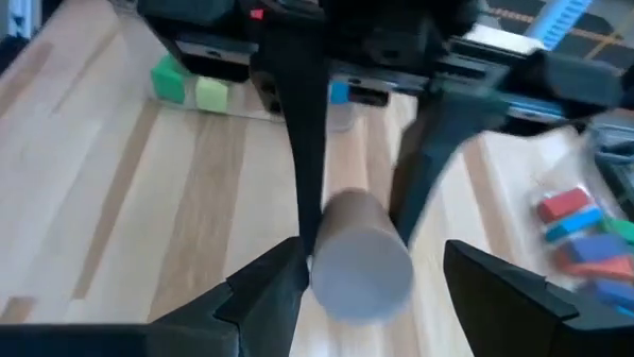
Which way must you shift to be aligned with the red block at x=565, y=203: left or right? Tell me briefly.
I'd say right.
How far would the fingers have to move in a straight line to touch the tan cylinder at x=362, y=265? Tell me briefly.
The fingertips are 0.8 cm from the tan cylinder at x=362, y=265.
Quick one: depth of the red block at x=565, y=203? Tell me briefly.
Estimated at 40.7 cm.
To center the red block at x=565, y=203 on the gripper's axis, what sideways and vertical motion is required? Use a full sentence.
Move the gripper 24.9 cm to the right and 10.1 cm down.
